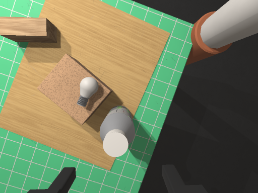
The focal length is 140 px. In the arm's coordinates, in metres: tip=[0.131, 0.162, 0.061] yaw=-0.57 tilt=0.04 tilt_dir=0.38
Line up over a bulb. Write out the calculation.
Bulb: pixel (87, 90)
Spot straight below the gripper: (120, 154)
Error right in the image ≈ -0.054 m
Error up in the image ≈ 0.076 m
Image right, in the arm's axes = (cos(yaw), sin(yaw)) = (cos(-0.57), sin(-0.57)) = (0.842, -0.540)
Image up, in the arm's axes = (-sin(yaw), cos(yaw)) = (0.540, 0.842)
Move = error right · image right + error up · image up = -0.054 · (0.842, -0.540) + 0.076 · (0.540, 0.842) = (-0.004, 0.093) m
Goal = tip + move = (0.131, 0.162) + (-0.004, 0.093) = (0.127, 0.255) m
Distance to move = √((-0.004)² + 0.093²) = 0.093 m
Lined up before the move (within 0.02 m)? 0.093 ≥ 0.02, so no
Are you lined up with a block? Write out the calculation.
Block: pixel (28, 30)
Spot straight below the gripper: (120, 154)
Error right in the image ≈ -0.173 m
Error up in the image ≈ 0.193 m
Image right, in the arm's axes = (cos(yaw), sin(yaw)) = (cos(-0.57), sin(-0.57)) = (0.842, -0.540)
Image up, in the arm's axes = (-sin(yaw), cos(yaw)) = (0.540, 0.842)
Move = error right · image right + error up · image up = -0.173 · (0.842, -0.540) + 0.193 · (0.540, 0.842) = (-0.041, 0.256) m
Goal = tip + move = (0.131, 0.162) + (-0.041, 0.256) = (0.090, 0.418) m
Distance to move = √((-0.041)² + 0.256²) = 0.259 m
Lined up (within 0.02 m)? 0.259 ≥ 0.02, so no
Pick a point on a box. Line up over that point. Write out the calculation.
Box: pixel (69, 89)
Spot straight below the gripper: (120, 154)
Error right in the image ≈ -0.095 m
Error up in the image ≈ 0.078 m
Image right, in the arm's axes = (cos(yaw), sin(yaw)) = (cos(-0.57), sin(-0.57)) = (0.842, -0.540)
Image up, in the arm's axes = (-sin(yaw), cos(yaw)) = (0.540, 0.842)
Move = error right · image right + error up · image up = -0.095 · (0.842, -0.540) + 0.078 · (0.540, 0.842) = (-0.038, 0.117) m
Goal = tip + move = (0.131, 0.162) + (-0.038, 0.117) = (0.093, 0.279) m
Distance to move = √((-0.038)² + 0.117²) = 0.123 m
Lined up before the move (within 0.02 m)? 0.123 ≥ 0.02, so no
